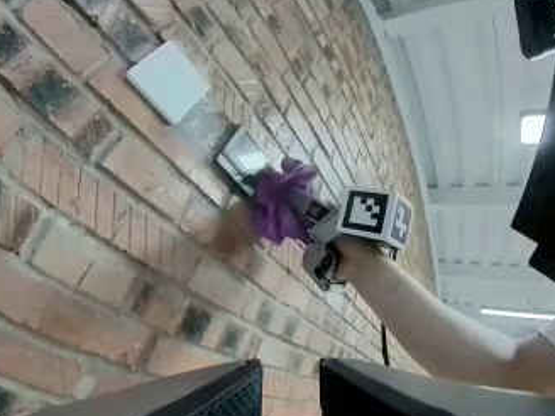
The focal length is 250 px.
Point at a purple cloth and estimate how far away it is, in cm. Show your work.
Position in the image: (278, 222)
Endpoints: (277, 244), (290, 157)
Span in the image = √((290 − 277)² + (244 − 157)²) = 88 px
Actual span ≈ 15.5 cm
Distance = focal length × actual span / span in the image = 250 × 15.5 / 88 = 44.0 cm
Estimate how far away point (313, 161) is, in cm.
57.5
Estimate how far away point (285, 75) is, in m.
0.492
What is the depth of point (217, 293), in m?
0.375
